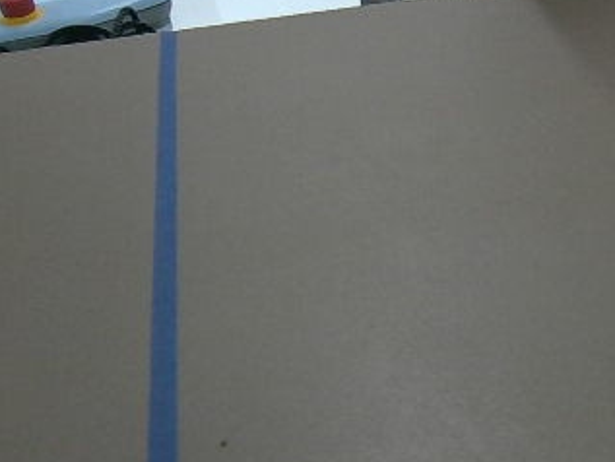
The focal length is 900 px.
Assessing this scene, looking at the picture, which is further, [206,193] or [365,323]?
[206,193]

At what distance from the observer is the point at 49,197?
1.471 feet

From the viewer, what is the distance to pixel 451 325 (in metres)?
0.343

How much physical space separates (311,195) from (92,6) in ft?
1.533

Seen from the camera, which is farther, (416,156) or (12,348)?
(416,156)

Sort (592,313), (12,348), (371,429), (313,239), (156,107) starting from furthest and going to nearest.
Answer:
(156,107) → (313,239) → (12,348) → (592,313) → (371,429)

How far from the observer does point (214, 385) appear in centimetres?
33.5

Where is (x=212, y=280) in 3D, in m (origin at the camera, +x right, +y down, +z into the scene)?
(-0.039, 0.021, 0.384)

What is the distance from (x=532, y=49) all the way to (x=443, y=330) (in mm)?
240

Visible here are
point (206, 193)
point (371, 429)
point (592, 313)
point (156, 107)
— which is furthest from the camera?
point (156, 107)

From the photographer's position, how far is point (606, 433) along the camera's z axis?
0.958 ft

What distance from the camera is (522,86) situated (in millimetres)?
485

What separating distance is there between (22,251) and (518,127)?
0.244 metres

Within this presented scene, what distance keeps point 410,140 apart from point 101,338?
182 millimetres

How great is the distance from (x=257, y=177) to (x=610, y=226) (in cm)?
16.9

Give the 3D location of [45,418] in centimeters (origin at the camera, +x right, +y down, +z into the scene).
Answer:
(-9.3, 6.7, 33.3)

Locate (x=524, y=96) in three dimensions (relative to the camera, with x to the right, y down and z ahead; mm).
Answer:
(117, -73, 475)

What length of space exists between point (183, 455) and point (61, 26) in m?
0.563

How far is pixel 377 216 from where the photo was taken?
40.5cm

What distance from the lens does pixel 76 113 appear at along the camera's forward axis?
51.2 cm

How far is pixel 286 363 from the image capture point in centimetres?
33.9

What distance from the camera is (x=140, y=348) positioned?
35.6 cm

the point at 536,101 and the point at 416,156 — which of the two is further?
the point at 536,101
